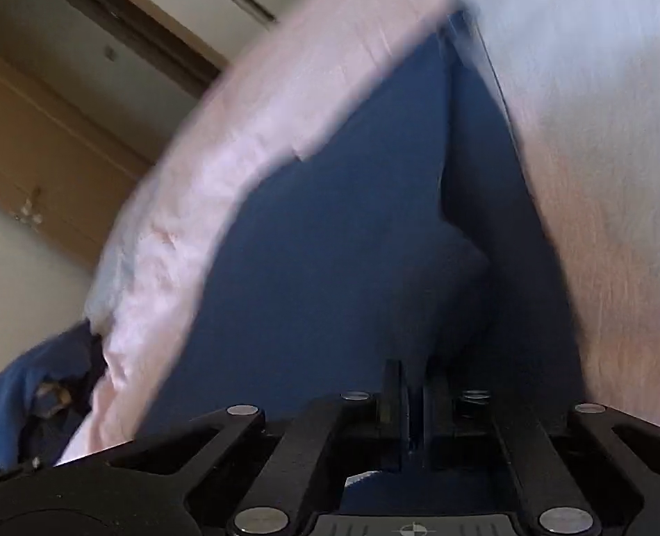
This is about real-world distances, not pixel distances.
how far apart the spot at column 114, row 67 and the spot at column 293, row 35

About 287.9 centimetres

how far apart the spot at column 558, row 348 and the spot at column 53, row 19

About 404.8 centimetres

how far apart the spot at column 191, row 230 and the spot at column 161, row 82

About 311.2 centimetres

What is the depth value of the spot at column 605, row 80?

About 21.2 centimetres

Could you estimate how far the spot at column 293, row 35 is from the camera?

About 110.8 centimetres

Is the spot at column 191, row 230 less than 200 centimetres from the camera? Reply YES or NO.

YES

